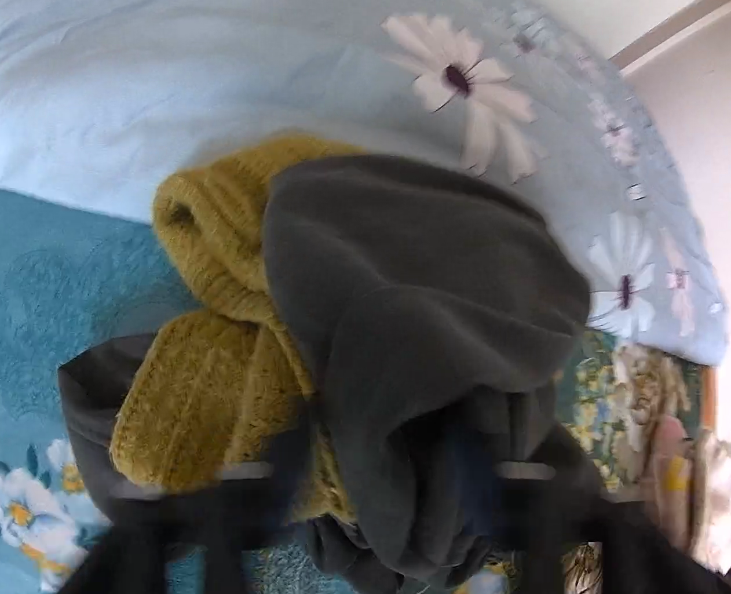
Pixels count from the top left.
what depth is the point at (293, 181) at
Give it in centimeters. Number only.
Answer: 16.0
Estimate the distance that separates the yellow knit near (207, 367) and the pale blue daisy duvet near (130, 62). Give it in centimeters. Number only.
Answer: 22.1
I want to know how far the yellow knit near (207, 367) is from the camera. Give it in centimeters. Number only.
Answer: 15.0
The pale blue daisy duvet near (130, 62) farther than the point at (343, 320) by in centimeters? Number only.
Answer: 4.6
Is the distance from the camera to the grey garment near (416, 320) greater than the distance to the point at (229, 338)? True or false?
Answer: False.
Ranking the point at (556, 131) and the point at (190, 125) by distance from the camera, which comes out farther?
Answer: point at (556, 131)
